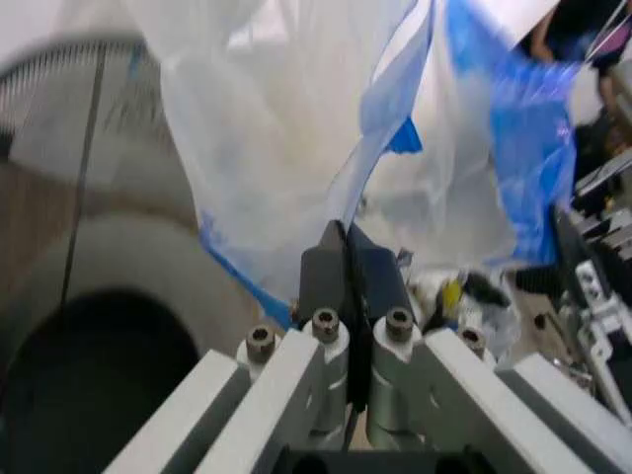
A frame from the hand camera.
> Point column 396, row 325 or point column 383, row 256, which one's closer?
Point column 396, row 325.
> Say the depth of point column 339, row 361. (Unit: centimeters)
~8.7 centimetres.
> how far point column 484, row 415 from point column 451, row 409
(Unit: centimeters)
~1.0 centimetres.
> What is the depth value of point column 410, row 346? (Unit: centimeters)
~8.6 centimetres.
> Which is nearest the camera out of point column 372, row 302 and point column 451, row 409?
Point column 451, row 409.
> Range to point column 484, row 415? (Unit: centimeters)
~6.0 centimetres.
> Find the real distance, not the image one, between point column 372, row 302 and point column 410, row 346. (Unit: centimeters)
~1.6 centimetres.
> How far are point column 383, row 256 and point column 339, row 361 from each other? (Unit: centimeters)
~4.4 centimetres.
